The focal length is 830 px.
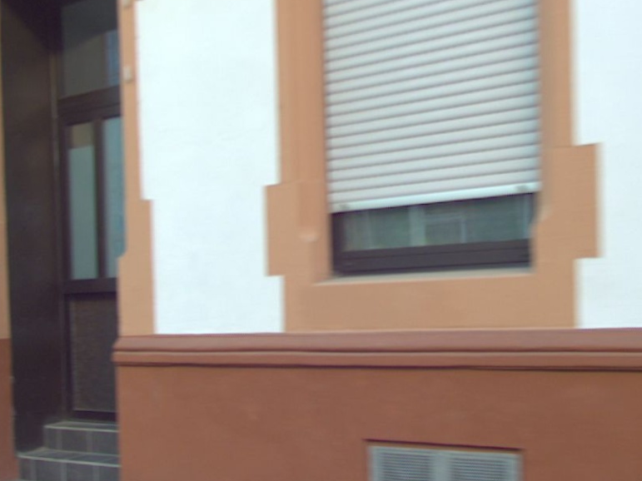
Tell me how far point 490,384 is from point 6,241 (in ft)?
12.3

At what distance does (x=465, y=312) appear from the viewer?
4.08 m

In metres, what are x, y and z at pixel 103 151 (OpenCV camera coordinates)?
(-1.62, -0.63, 6.21)

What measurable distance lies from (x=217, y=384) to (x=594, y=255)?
2141 mm

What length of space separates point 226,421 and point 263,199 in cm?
124

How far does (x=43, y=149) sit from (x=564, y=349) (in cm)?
423

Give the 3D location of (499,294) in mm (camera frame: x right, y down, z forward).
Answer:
(846, 252, 3990)

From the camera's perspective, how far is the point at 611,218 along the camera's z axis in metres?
3.76

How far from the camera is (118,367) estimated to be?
605 centimetres

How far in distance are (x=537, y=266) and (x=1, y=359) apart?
3800 mm

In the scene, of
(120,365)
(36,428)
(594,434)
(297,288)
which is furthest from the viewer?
(36,428)

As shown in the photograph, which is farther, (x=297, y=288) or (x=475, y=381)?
(x=297, y=288)

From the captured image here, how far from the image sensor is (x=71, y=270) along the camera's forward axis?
6.29 m

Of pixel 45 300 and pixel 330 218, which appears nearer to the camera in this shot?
pixel 330 218

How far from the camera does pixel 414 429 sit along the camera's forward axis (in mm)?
4077

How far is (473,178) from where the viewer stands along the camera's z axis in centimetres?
428

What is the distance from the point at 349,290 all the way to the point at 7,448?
3.02 metres

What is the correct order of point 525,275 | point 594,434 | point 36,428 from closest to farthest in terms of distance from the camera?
1. point 594,434
2. point 525,275
3. point 36,428

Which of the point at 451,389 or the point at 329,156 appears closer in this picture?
the point at 451,389

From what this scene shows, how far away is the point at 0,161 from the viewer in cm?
595

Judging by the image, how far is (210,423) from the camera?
4.68m

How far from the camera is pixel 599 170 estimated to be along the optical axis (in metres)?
3.79

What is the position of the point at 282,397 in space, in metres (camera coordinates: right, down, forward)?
(-0.21, 0.83, 4.46)
